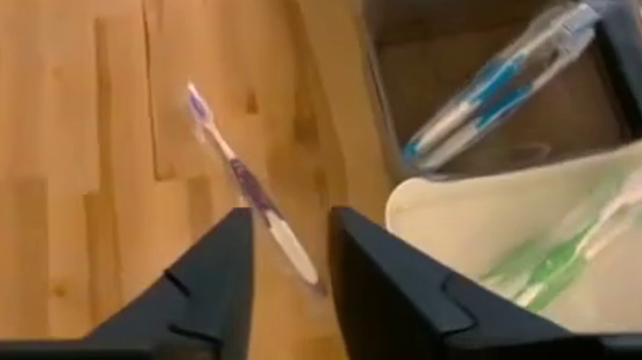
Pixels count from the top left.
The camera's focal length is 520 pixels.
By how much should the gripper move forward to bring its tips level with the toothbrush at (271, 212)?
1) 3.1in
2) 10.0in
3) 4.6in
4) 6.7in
2)

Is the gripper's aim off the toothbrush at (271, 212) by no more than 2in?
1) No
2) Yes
1)

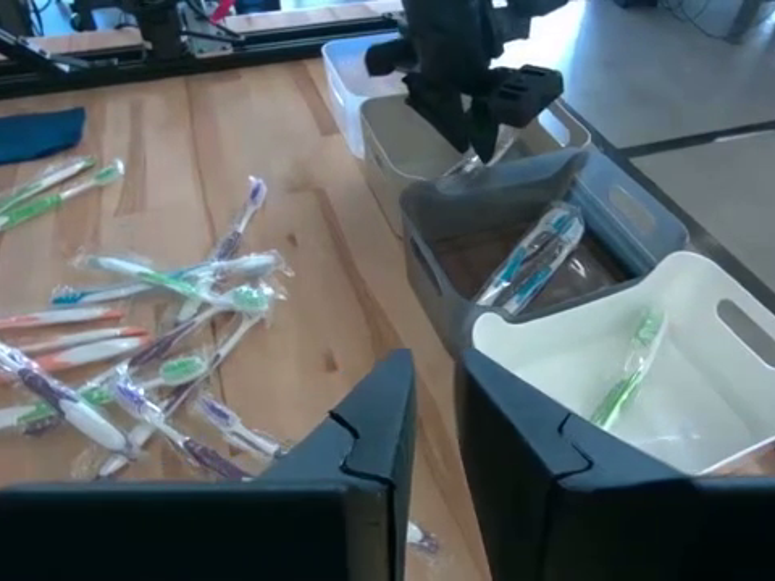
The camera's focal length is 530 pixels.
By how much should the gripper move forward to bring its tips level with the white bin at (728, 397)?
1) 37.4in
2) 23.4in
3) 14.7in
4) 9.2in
4)

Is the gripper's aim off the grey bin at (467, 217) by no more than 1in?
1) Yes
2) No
2)

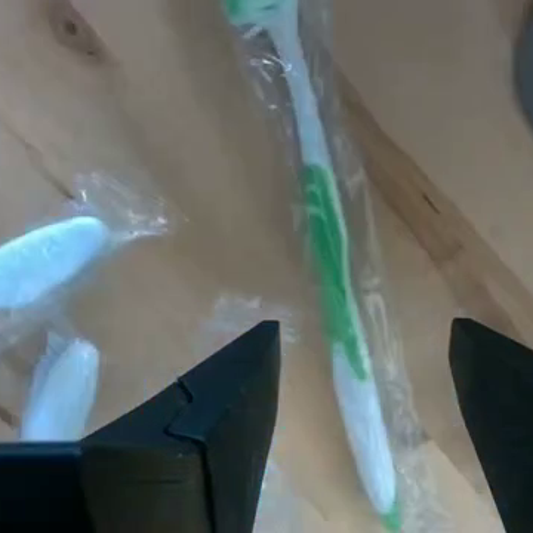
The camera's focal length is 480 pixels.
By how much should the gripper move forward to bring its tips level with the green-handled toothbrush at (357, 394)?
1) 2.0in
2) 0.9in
2)

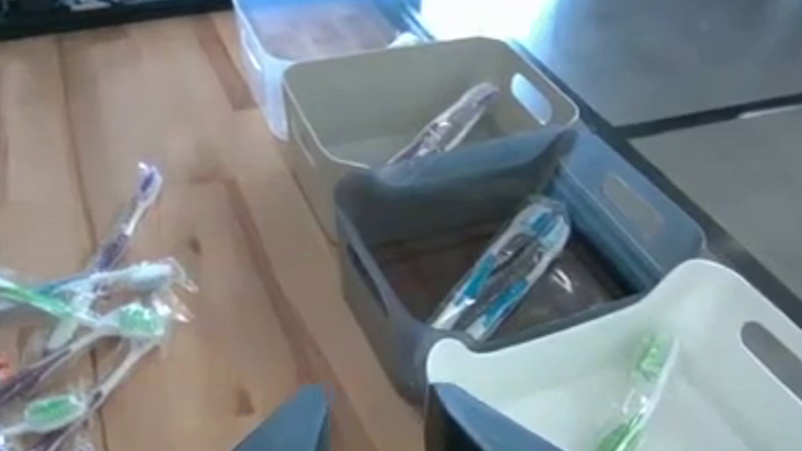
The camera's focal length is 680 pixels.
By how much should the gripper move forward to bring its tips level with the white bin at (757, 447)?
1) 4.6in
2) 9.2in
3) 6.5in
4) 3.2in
2)

